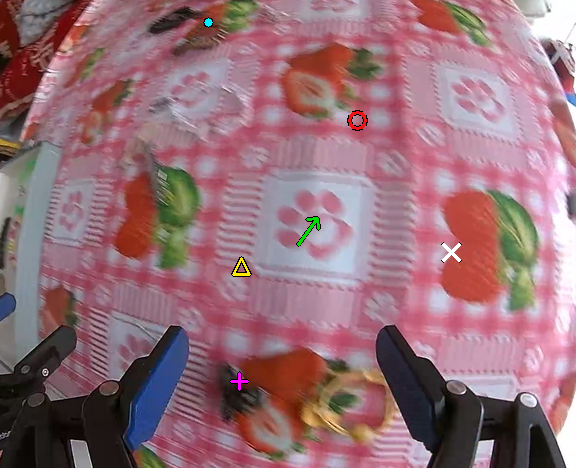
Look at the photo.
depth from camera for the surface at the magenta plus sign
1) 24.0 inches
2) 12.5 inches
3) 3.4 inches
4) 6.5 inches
4
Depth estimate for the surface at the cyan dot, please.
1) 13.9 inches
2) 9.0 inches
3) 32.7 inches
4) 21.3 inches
2
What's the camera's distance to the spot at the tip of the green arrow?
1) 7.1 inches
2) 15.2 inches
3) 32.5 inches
1
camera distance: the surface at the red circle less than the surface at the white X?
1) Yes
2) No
2
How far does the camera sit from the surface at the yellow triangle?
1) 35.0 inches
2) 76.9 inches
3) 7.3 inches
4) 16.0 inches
3
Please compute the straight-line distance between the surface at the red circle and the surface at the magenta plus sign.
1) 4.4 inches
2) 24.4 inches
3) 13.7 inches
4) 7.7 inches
4
